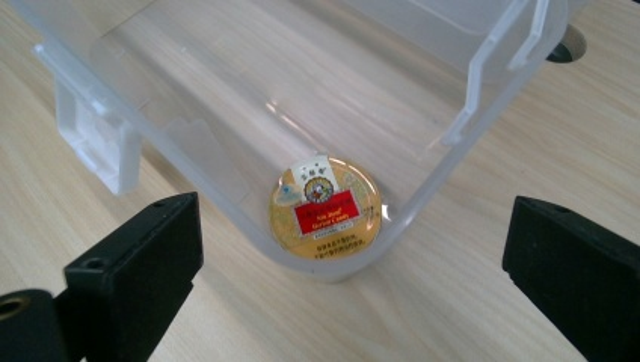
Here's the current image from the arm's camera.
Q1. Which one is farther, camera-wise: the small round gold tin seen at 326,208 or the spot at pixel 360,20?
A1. the spot at pixel 360,20

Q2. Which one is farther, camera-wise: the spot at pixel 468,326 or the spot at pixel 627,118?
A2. the spot at pixel 627,118

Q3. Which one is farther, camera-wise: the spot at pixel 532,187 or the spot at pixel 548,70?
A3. the spot at pixel 548,70

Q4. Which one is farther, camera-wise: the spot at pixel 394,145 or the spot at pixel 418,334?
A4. the spot at pixel 394,145

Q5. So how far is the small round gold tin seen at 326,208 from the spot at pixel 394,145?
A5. roughly 79 mm

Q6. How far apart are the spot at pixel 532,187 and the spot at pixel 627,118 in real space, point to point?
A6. roughly 101 mm

